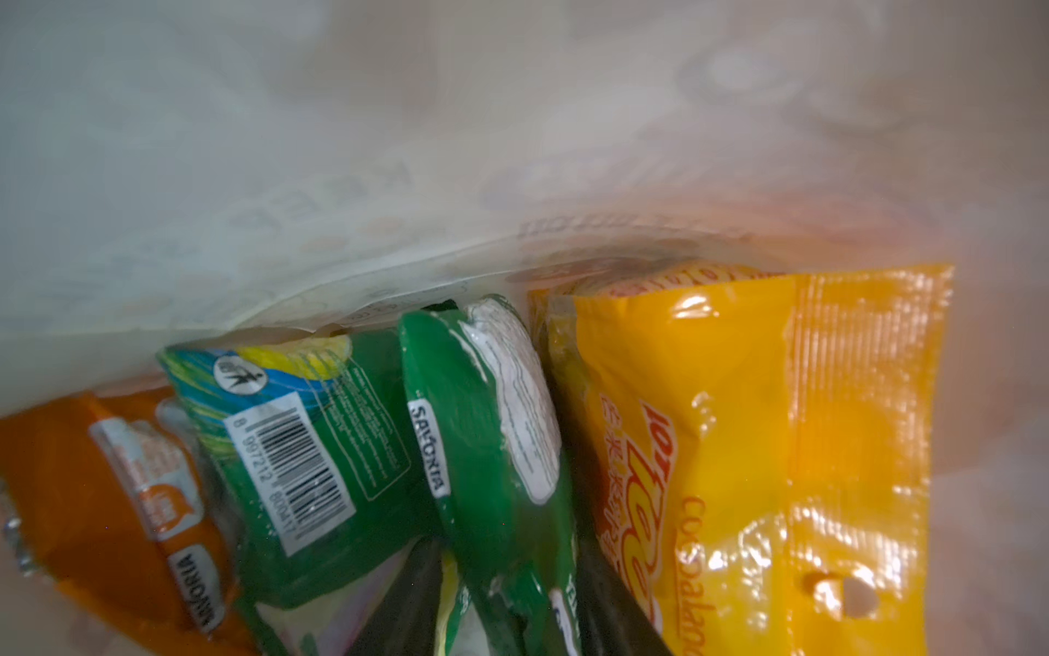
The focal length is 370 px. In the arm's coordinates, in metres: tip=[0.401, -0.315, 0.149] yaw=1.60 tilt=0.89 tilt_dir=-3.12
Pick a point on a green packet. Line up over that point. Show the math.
Green packet: pixel (478, 397)
Going straight down, the gripper lands at: (503, 560)
Offset right in the picture ≈ -0.006 m
Offset up in the picture ≈ 0.033 m
Picture right, in the arm's axes = (cos(yaw), sin(yaw)) = (cos(1.60), sin(1.60)) = (-0.029, 1.000)
Picture up, in the arm's axes = (-sin(yaw), cos(yaw)) = (-1.000, -0.029)
Move = offset right * picture right + offset up * picture up = -0.006 * (-0.029, 1.000) + 0.033 * (-1.000, -0.029) = (-0.033, -0.007) m
New position = tip + move = (0.401, -0.315) + (-0.033, -0.007) = (0.368, -0.322) m
Distance to move = sqrt((-0.033)^2 + (-0.007)^2) = 0.034 m
Lined up before the move (within 0.02 m)? 0.034 >= 0.02, so no
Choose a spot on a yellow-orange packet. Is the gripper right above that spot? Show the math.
Yellow-orange packet: pixel (744, 394)
Going straight down, the gripper lands at: (503, 560)
Offset right in the picture ≈ 0.050 m
Offset up in the picture ≈ 0.031 m
Picture right, in the arm's axes = (cos(yaw), sin(yaw)) = (cos(1.60), sin(1.60)) = (-0.029, 1.000)
Picture up, in the arm's axes = (-sin(yaw), cos(yaw)) = (-1.000, -0.029)
Move = offset right * picture right + offset up * picture up = 0.050 * (-0.029, 1.000) + 0.031 * (-1.000, -0.029) = (-0.032, 0.049) m
New position = tip + move = (0.401, -0.315) + (-0.032, 0.049) = (0.369, -0.266) m
Distance to move = sqrt((-0.032)^2 + 0.049^2) = 0.059 m
Lined up (within 0.02 m)? 0.059 >= 0.02, so no
